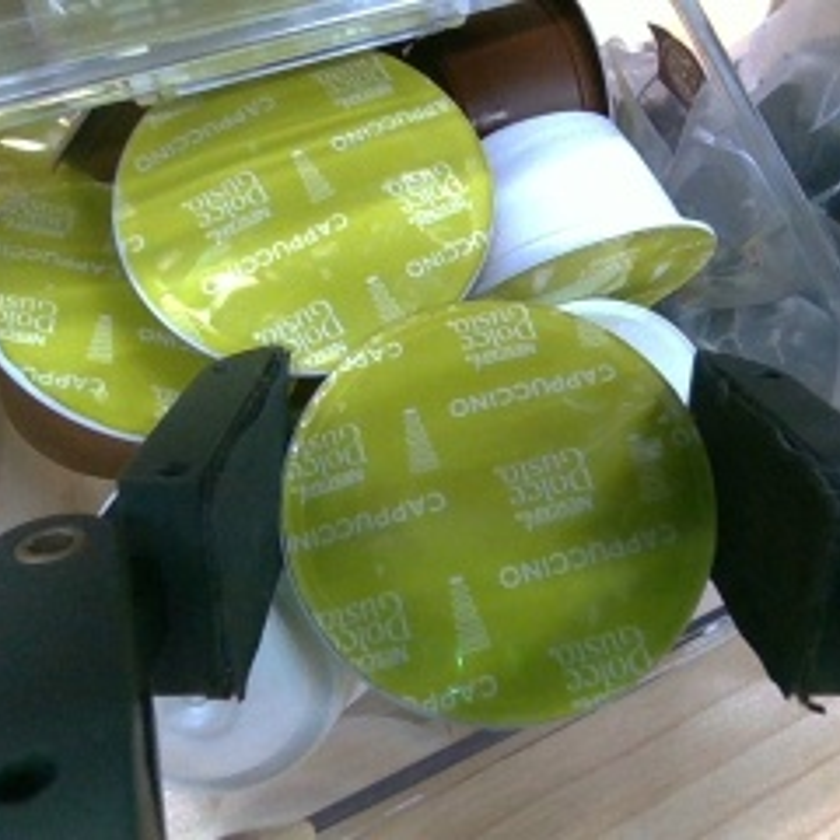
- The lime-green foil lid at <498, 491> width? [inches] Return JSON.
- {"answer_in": 2}
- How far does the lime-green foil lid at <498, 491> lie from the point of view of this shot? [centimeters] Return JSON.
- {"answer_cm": 8}
